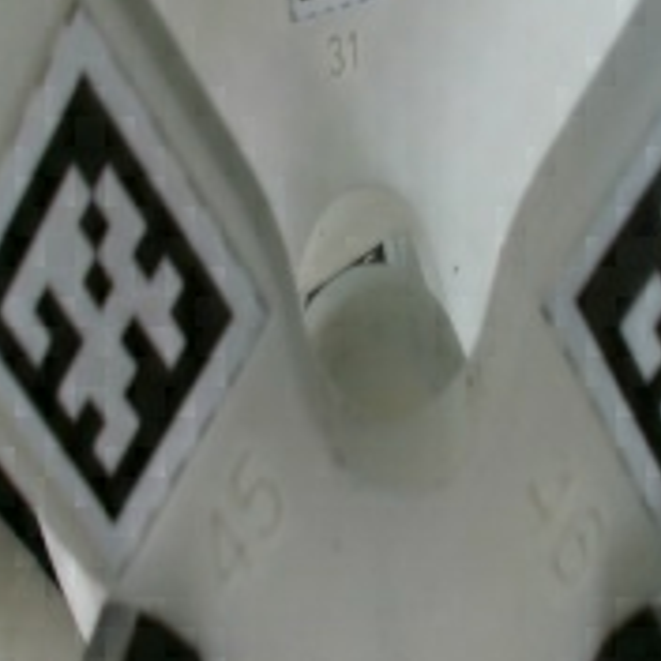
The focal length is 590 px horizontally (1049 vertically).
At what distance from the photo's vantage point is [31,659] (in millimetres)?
175

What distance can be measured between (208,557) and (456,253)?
122 millimetres

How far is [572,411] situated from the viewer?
0.210 ft

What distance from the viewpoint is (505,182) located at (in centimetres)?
17.2

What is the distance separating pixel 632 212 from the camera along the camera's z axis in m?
0.059

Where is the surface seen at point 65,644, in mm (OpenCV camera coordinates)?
(-81, 54, 186)

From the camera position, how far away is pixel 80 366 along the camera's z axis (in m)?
0.063

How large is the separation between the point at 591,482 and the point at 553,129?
11.7cm

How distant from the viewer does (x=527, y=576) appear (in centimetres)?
6.9

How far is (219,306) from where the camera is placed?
6.2 centimetres

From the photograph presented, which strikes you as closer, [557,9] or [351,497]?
[351,497]

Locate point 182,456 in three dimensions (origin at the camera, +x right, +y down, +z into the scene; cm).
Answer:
(-1.6, 0.8, 6.6)

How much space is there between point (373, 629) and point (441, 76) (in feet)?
0.386

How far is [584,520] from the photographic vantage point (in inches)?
2.63

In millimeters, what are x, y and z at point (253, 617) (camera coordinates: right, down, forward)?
(-9, 19, 70)

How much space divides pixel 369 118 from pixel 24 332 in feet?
0.400

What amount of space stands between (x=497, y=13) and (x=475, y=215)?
0.033 meters

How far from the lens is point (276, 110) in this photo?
171 millimetres

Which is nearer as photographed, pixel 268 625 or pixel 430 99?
pixel 268 625

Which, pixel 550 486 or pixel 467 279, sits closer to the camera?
pixel 550 486
